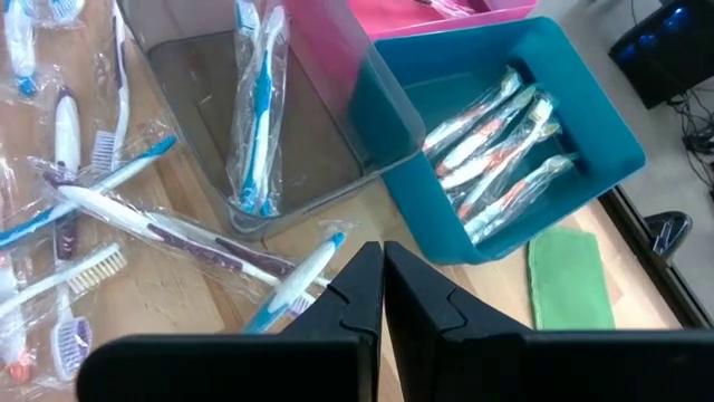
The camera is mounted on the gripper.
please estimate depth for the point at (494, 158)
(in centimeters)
~35.1 cm
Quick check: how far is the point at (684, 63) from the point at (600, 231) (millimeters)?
~2389 mm
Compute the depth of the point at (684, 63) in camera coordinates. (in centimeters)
~200.9 cm
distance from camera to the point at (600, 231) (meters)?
~0.390 m
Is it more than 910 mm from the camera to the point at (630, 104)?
yep
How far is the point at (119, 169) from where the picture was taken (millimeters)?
~226 mm
